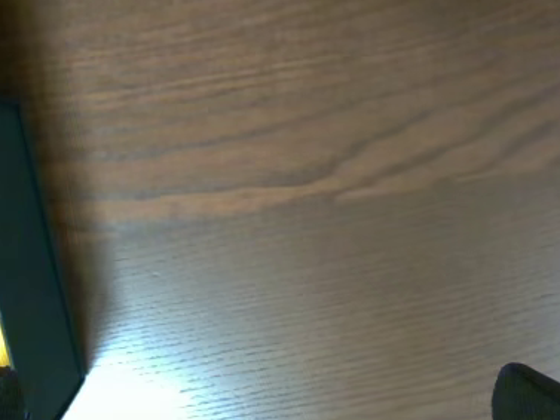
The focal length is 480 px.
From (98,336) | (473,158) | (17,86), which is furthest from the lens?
(473,158)

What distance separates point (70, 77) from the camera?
0.28m

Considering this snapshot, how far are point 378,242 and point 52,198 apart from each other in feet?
0.68

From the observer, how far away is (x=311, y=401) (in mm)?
324

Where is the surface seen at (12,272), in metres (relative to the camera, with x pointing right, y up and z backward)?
(-0.123, -0.029, -0.213)

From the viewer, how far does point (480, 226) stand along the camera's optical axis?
12.90 inches

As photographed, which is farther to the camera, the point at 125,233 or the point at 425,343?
the point at 425,343

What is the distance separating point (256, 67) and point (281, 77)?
0.055 feet

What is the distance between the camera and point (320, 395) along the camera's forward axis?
32.5cm

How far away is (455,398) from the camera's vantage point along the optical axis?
1.111ft

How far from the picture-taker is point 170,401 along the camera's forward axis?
12.21 inches

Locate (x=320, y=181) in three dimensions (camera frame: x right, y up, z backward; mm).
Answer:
(25, 18, -309)

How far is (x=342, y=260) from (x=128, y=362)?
15.4cm

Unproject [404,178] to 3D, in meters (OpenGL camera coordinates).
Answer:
(0.080, 0.020, -0.317)

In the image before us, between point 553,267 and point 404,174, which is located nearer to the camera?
point 404,174

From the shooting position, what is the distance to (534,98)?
324 millimetres

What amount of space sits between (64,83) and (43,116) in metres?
0.02

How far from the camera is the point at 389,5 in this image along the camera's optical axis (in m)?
0.30

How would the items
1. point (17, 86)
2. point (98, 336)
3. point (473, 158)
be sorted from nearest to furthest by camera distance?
point (17, 86)
point (98, 336)
point (473, 158)

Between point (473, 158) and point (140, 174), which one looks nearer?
point (140, 174)

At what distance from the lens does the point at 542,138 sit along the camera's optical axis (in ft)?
1.07

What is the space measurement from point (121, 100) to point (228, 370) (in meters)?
0.18

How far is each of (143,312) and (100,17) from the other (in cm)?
18.1
